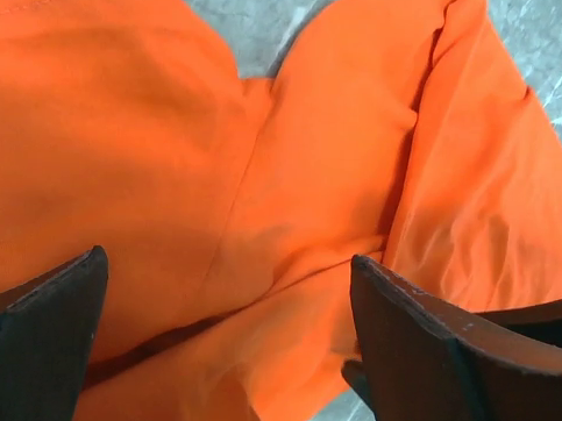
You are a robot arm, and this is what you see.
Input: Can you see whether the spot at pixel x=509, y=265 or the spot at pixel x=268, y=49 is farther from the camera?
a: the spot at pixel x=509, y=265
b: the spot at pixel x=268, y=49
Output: a
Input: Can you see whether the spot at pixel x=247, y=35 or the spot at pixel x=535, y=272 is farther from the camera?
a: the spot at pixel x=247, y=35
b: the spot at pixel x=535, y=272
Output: b
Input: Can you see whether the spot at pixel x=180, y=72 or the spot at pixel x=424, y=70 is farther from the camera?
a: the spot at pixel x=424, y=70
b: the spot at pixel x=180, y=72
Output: a
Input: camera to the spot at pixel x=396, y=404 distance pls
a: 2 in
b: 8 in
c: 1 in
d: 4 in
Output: d
